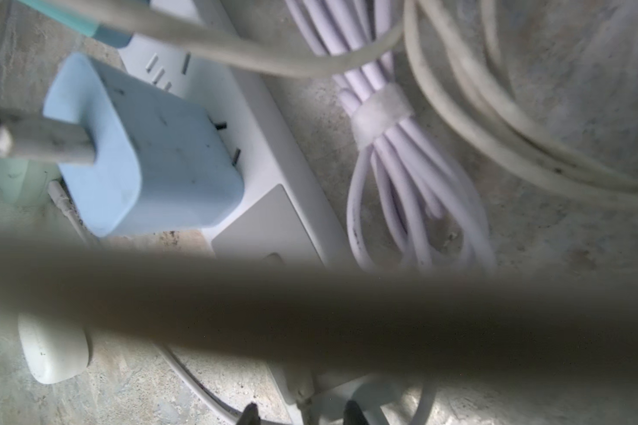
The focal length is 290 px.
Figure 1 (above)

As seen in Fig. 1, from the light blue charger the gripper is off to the right.
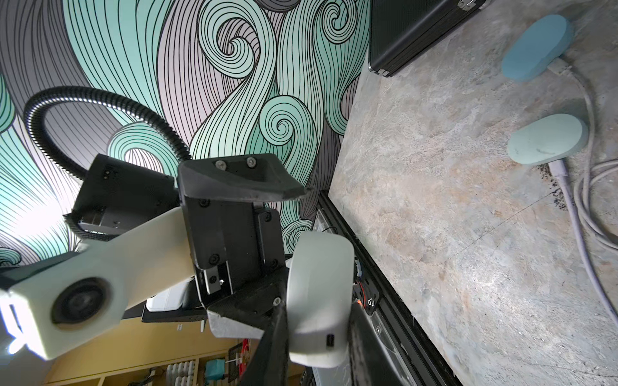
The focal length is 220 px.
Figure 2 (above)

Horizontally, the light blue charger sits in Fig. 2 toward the right.
